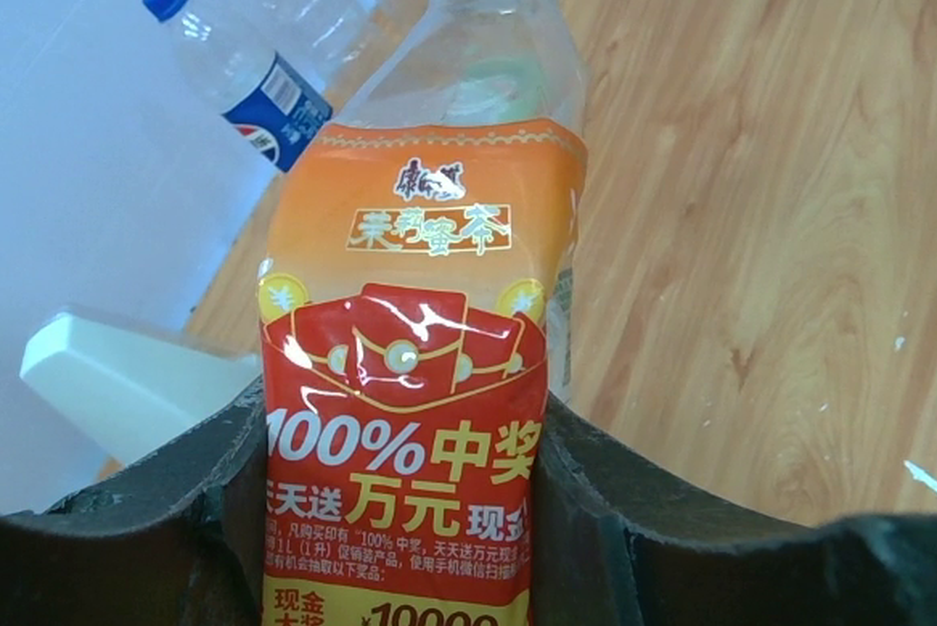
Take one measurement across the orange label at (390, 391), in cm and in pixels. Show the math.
Actual span ≈ 3.9 cm
Opposite edges: (266, 391), (544, 393)
Span in pixels = √((544 - 266)² + (393 - 391)²) = 278 px
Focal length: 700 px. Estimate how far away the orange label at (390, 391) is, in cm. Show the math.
Depth = focal length · actual span / span in pixels = 700 · 3.9 / 278 = 9.8 cm
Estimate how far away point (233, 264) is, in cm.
68.8
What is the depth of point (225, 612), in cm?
7.6
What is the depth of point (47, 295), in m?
0.608
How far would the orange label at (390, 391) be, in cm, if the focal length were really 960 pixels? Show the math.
Depth = focal length · actual span / span in pixels = 960 · 3.9 / 278 = 13.5 cm
